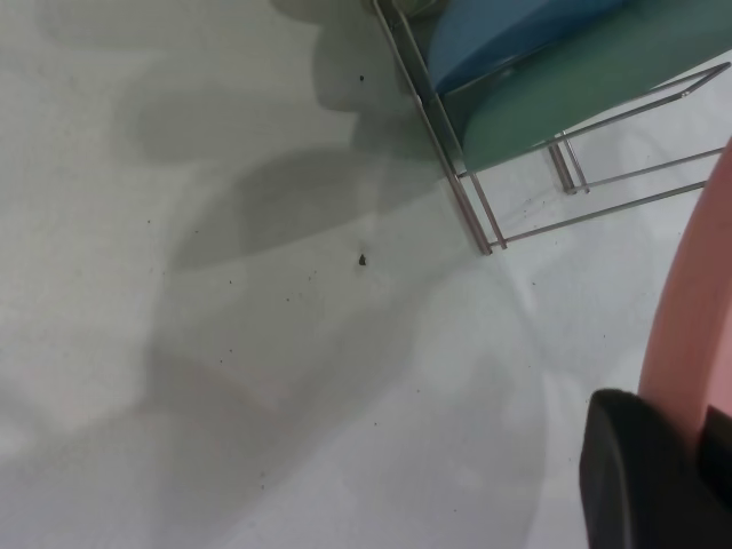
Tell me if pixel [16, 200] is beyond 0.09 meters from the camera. yep
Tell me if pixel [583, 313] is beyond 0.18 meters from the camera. yep
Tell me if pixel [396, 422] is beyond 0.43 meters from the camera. nope
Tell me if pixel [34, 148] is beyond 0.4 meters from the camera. nope
